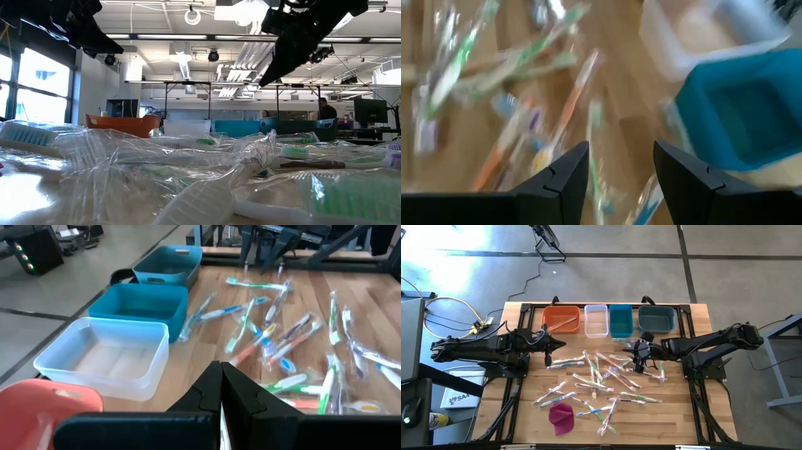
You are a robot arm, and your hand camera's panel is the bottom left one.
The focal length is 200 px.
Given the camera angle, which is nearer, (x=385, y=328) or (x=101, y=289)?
(x=385, y=328)

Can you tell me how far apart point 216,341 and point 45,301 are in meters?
2.672

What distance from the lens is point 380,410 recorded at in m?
0.290

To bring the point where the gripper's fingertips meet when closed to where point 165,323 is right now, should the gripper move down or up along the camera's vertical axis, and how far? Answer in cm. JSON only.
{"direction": "up", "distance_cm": 5.0}

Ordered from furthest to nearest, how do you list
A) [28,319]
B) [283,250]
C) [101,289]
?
[101,289]
[28,319]
[283,250]

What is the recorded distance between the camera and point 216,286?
0.596 meters

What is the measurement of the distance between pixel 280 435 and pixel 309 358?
1.242 feet

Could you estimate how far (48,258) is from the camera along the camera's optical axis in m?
2.909

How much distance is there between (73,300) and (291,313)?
252.7 cm

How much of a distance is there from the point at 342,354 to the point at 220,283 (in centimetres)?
37.3

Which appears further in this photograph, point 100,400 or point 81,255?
point 81,255

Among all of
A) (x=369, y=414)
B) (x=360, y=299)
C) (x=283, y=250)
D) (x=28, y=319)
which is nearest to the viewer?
(x=369, y=414)

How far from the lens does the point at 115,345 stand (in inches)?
16.62

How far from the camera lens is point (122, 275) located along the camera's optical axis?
601mm

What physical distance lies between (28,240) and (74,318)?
5.235 feet

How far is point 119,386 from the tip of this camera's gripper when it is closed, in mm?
236

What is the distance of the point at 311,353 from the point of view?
0.383 meters

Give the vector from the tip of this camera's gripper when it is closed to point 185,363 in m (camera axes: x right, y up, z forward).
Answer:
(-0.041, -0.025, 0.273)

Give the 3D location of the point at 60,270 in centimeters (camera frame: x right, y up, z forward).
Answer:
(-208.0, 101.5, 297.1)

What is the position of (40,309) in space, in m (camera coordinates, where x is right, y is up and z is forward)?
(-1.778, 0.336, 2.221)

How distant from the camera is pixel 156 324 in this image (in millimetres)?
368

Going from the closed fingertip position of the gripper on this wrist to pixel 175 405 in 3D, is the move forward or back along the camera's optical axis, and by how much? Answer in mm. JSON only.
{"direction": "back", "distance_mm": 46}

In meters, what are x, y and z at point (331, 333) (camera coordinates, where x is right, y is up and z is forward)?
(0.269, 0.014, 0.417)

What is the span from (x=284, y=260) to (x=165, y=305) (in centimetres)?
43.4

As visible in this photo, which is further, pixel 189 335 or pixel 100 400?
pixel 189 335

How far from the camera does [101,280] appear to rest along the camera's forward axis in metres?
2.659

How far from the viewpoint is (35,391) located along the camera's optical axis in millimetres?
273
